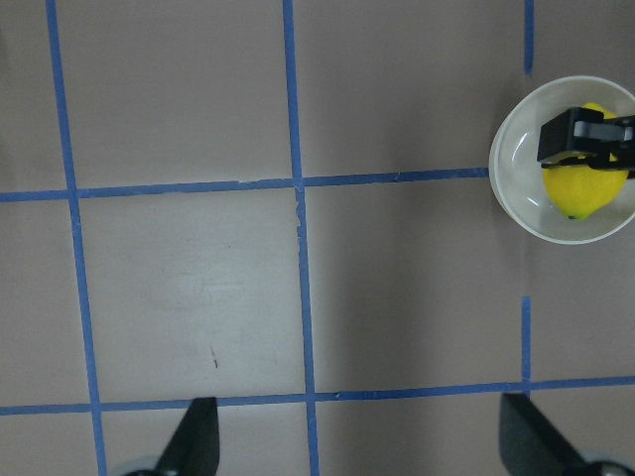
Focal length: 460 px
**What depth does the camera see pixel (391, 25) at? No need to be exact.**
0.47 metres

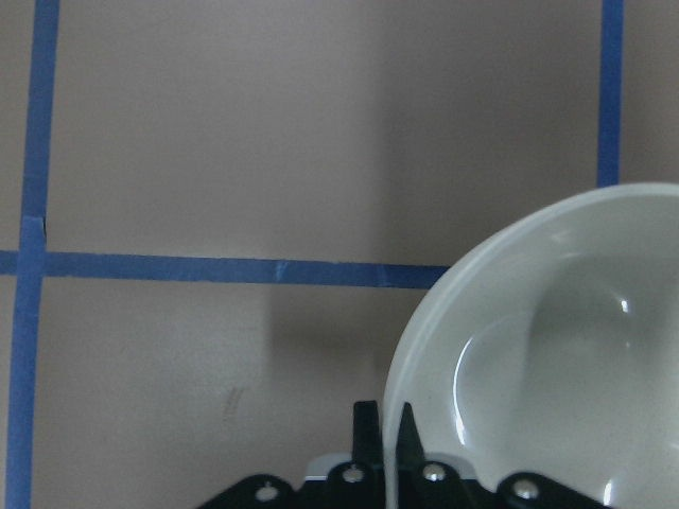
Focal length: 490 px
**What depth does the camera see pixel (622, 40) at? No need to be exact.**
0.21 metres

